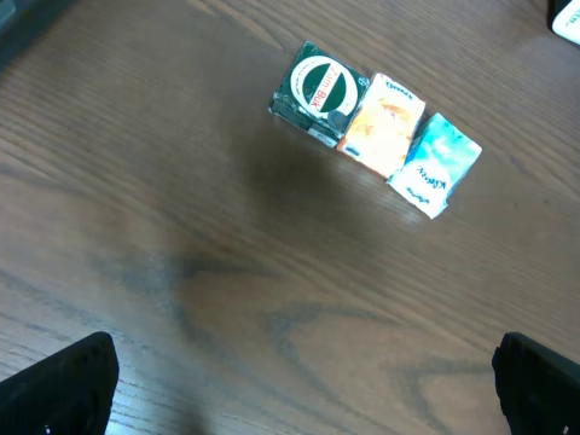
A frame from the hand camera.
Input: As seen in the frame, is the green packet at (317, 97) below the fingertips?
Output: no
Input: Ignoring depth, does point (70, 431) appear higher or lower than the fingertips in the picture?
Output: lower
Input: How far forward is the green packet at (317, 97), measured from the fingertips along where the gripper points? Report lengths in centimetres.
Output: 24.4
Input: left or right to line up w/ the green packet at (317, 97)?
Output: right
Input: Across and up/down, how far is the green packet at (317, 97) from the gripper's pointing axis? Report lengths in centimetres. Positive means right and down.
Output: (1.2, -2.3)
